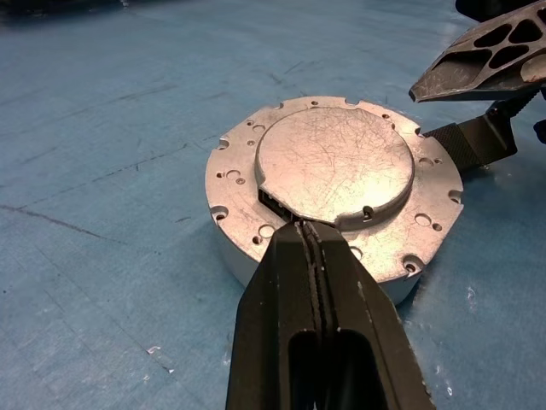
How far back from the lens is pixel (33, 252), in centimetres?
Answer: about 13.9 centimetres
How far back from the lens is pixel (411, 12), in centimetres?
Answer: about 47.8 centimetres
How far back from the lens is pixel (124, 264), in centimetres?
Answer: about 13.6 centimetres
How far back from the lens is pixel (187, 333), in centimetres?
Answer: about 11.5 centimetres
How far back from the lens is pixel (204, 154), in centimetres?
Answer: about 19.6 centimetres
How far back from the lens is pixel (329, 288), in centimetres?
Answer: about 6.7 centimetres
